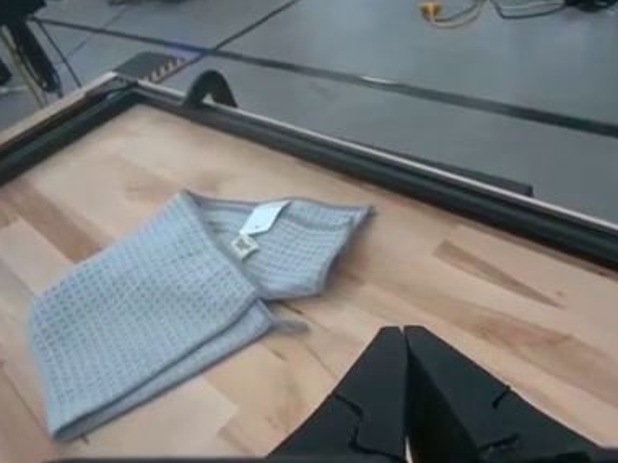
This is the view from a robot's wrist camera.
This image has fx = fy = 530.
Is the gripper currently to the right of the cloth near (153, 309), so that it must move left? yes
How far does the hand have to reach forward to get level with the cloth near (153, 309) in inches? 11.2
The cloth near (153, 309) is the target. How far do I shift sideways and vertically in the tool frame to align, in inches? left 6.6; down 5.3
